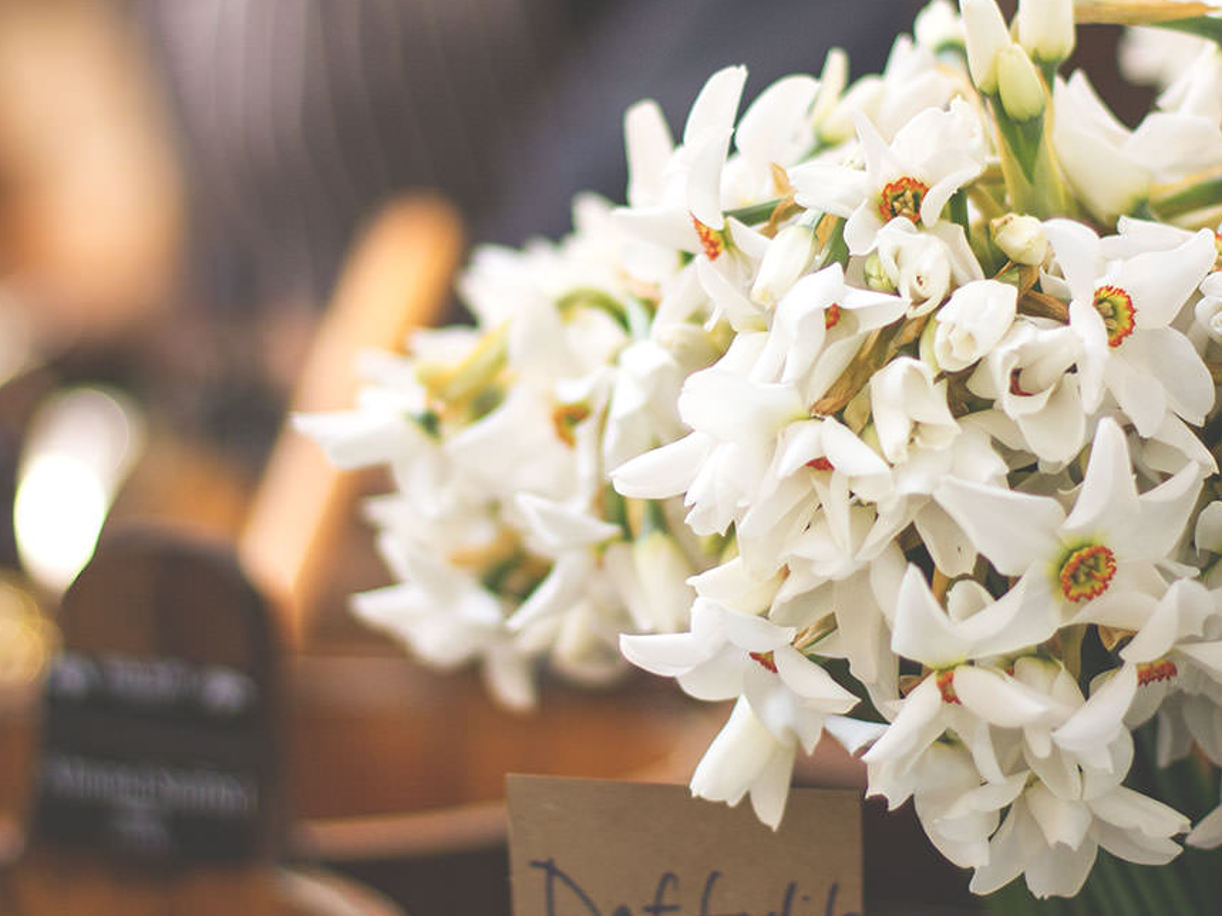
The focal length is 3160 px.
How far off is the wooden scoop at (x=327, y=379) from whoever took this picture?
approximately 1.377 metres

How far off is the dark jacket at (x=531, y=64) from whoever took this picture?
approximately 1.709 metres

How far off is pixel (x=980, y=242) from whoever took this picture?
approximately 0.813 metres

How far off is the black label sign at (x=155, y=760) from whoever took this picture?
approximately 1.103 metres

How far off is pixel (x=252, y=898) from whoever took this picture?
approximately 1.107 metres

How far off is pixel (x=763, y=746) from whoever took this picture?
approximately 0.820 metres

